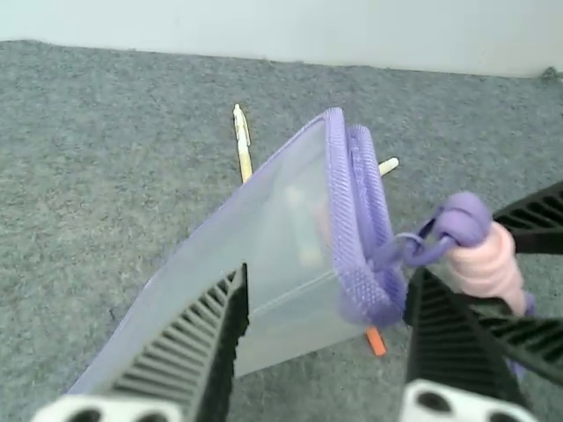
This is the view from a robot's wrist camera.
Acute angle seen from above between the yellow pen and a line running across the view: 81°
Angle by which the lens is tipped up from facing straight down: 38°
